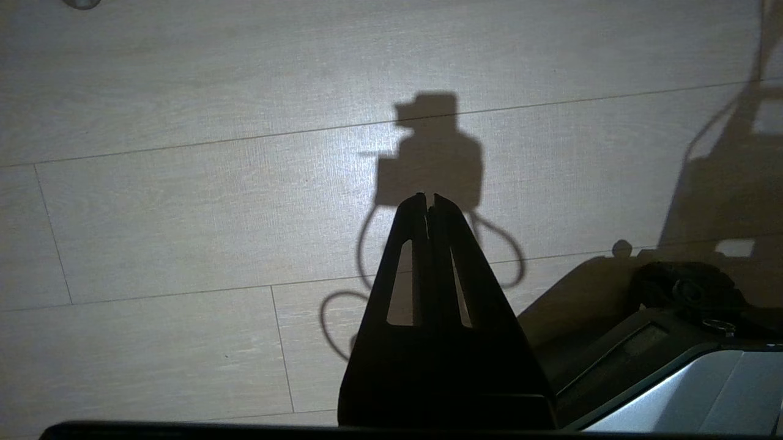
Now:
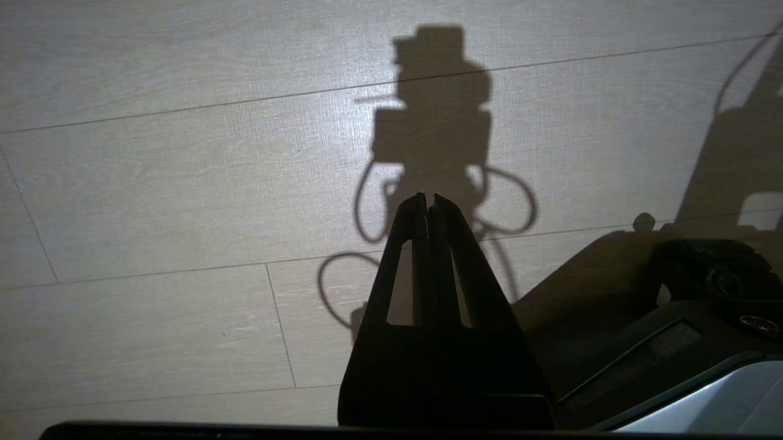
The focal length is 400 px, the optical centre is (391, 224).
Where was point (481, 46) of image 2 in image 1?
[469, 91]
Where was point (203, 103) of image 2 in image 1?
[223, 138]
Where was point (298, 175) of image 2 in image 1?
[305, 202]
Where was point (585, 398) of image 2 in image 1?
[569, 399]
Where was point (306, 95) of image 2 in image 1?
[315, 132]
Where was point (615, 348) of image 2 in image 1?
[595, 353]
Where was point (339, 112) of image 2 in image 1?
[344, 147]
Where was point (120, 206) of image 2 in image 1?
[139, 230]
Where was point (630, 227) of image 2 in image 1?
[609, 253]
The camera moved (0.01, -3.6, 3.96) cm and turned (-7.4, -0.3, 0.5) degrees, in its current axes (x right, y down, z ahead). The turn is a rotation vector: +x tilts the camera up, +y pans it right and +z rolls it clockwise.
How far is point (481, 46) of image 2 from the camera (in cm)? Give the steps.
Same point in image 1: (469, 91)
Lens distortion: small
Without the rotation = (469, 91) rotated by (7.4, 0.3, -0.5) degrees = (474, 30)
Shift in y = 30 - 46 = -16 px
Pixels from centre = 30 - 224 = -194 px
Depth = (focal length · move down - pixels from centre · move ahead) / shift = (400 · (-3.6) - (-194) · 3.96) / (-16) = (-1440 - (-768.24)) / (-16) = -671.76 / (-16) = 42.0 cm
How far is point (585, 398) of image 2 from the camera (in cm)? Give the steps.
Same point in image 1: (569, 399)
Lens distortion: small
Without the rotation = (569, 399) rotated by (7.4, 0.3, -0.5) degrees = (565, 339)
Shift in y = 339 - 398 = -59 px
Pixels from centre = 339 - 224 = 115 px
Depth = (focal length · move down - pixels from centre · move ahead) / shift = (400 · (-3.6) - 115 · 3.96) / (-59) = (-1440 - 455.4) / (-59) = -1895.4 / (-59) = 32.1 cm
